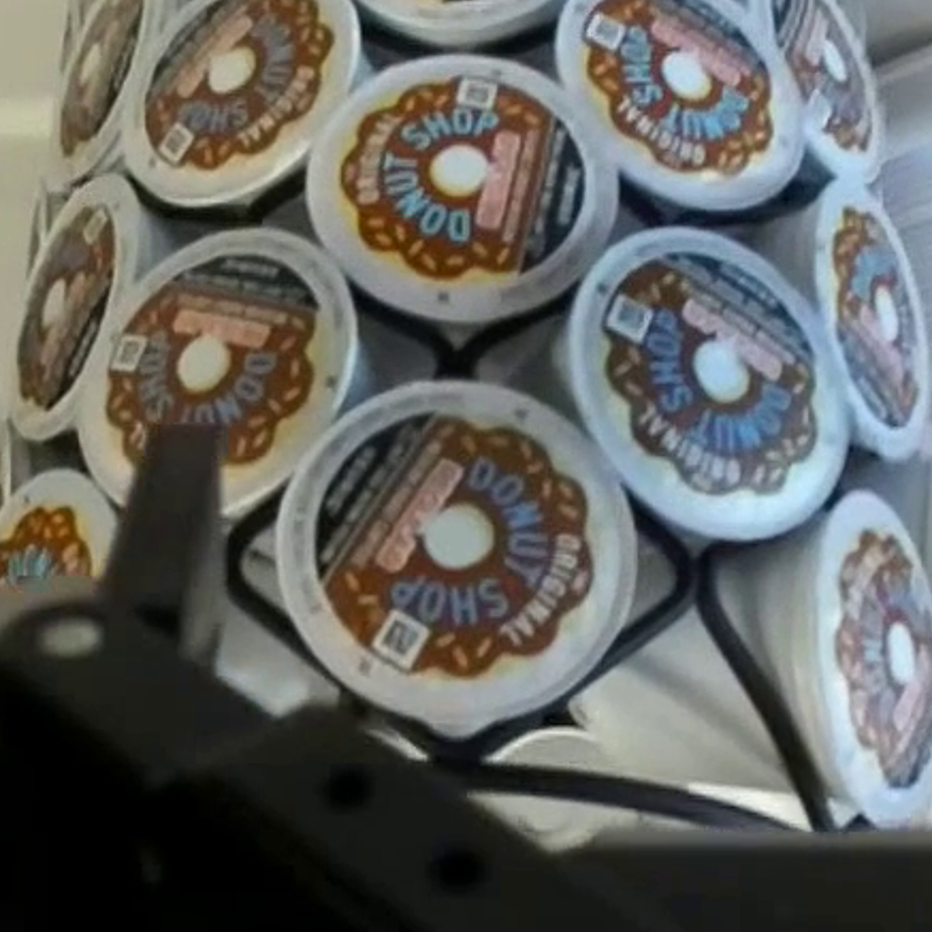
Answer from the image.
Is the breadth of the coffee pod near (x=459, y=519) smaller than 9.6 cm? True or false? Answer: True.
